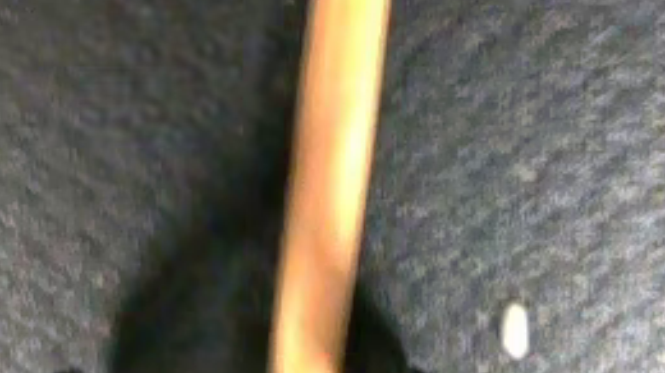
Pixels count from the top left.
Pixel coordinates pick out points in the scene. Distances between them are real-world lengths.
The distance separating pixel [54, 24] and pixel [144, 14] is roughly 10 mm.
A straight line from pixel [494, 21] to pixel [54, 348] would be 62 mm long.
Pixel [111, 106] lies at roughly 87 mm from the camera.
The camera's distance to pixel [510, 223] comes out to 91 mm.
